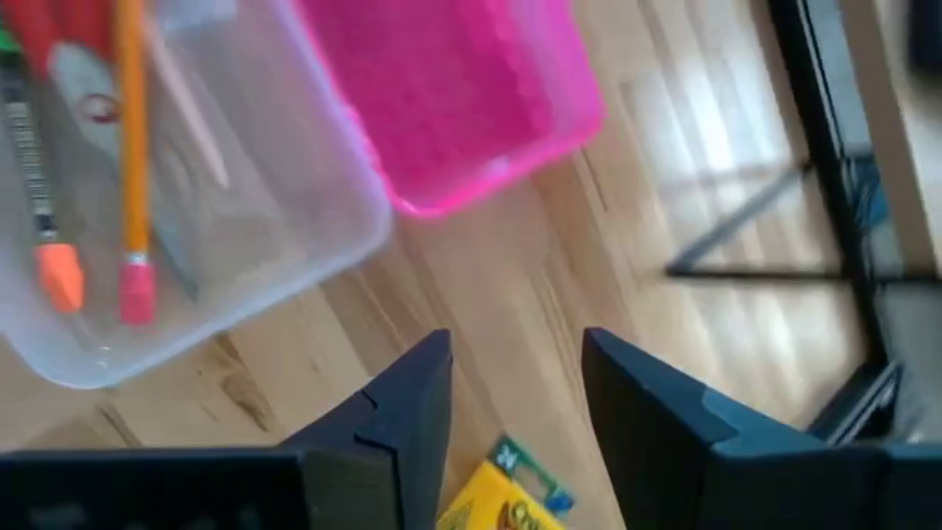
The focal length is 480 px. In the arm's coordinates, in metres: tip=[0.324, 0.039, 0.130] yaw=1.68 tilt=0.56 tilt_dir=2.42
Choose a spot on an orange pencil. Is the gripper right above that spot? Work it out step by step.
Orange pencil: at (139, 292)
Going straight down, the gripper lands at: (379, 304)
Error right in the image ~ -0.100 m
Error up in the image ~ 0.009 m
Image right, in the arm's axes = (cos(yaw), sin(yaw)) = (cos(1.68), sin(1.68)) = (-0.109, 0.994)
Image up, in the arm's axes = (-sin(yaw), cos(yaw)) = (-0.994, -0.109)
Move = error right * image right + error up * image up = -0.100 * (-0.109, 0.994) + 0.009 * (-0.994, -0.109) = (0.002, -0.100) m
Goal = tip + move = (0.324, 0.039) + (0.002, -0.100) = (0.326, -0.061) m
Length of the move = sqrt(0.002**2 + (-0.100)**2) = 0.100 m
Lined up (within 0.02 m)? 0.100 >= 0.02, so no
